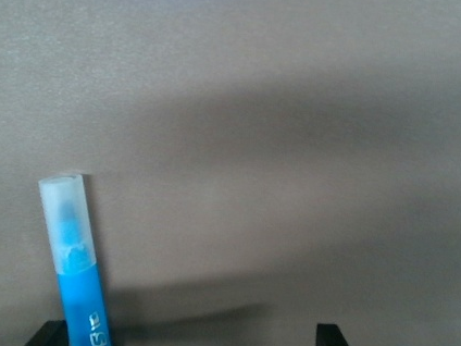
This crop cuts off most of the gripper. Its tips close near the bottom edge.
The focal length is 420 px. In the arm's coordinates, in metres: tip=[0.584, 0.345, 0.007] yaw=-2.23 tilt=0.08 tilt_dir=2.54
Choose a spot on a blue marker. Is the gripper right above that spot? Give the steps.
Blue marker: pixel (84, 308)
Going straight down, the gripper lands at: (198, 318)
Error right in the image ≈ -0.044 m
Error up in the image ≈ 0.011 m
Image right, in the arm's axes = (cos(yaw), sin(yaw)) = (cos(-2.23), sin(-2.23)) = (-0.612, -0.790)
Image up, in the arm's axes = (-sin(yaw), cos(yaw)) = (0.790, -0.612)
Move = error right × image right + error up × image up = -0.044 × (-0.612, -0.790) + 0.011 × (0.790, -0.612) = (0.036, 0.028) m
Target = tip + move = (0.584, 0.345) + (0.036, 0.028) = (0.620, 0.373) m
Distance to move = √(0.036² + 0.028²) = 0.046 m
Lined up (within 0.02 m)? 0.046 ≥ 0.02, so no
